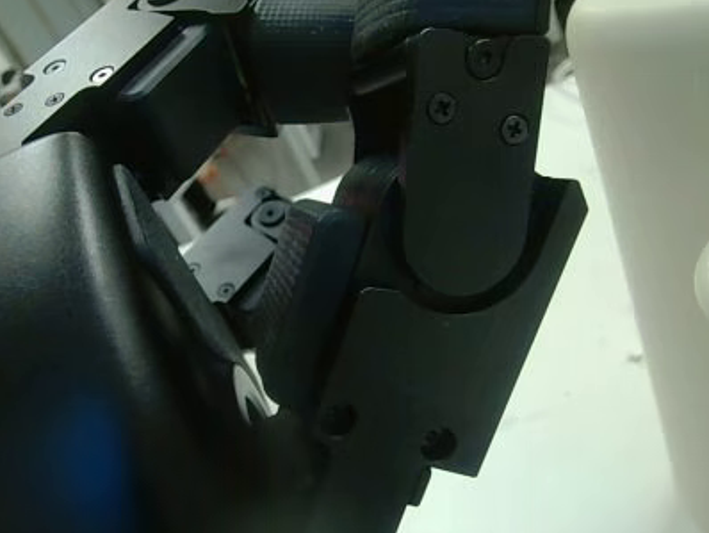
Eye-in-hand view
Please report the distance between the lens and the spot at (604, 514).
(a) 433 millimetres
(b) 200 millimetres

b

Please report the distance between the lens and the spot at (697, 514).
(a) 439 millimetres
(b) 169 millimetres
(c) 272 millimetres

b

Please report the distance between the lens and the spot at (683, 113).
(a) 33 millimetres
(b) 97 millimetres
(c) 19 millimetres
(d) 56 millimetres

b

Please report the distance between the lens and the spot at (697, 38).
(a) 88 millimetres
(b) 57 millimetres
(c) 36 millimetres

a

Please report the distance between the lens and the spot at (508, 507).
(a) 215 millimetres
(b) 136 millimetres
(c) 87 millimetres

a

Please report the distance between the lens and the spot at (494, 482).
(a) 227 millimetres
(b) 142 millimetres

a

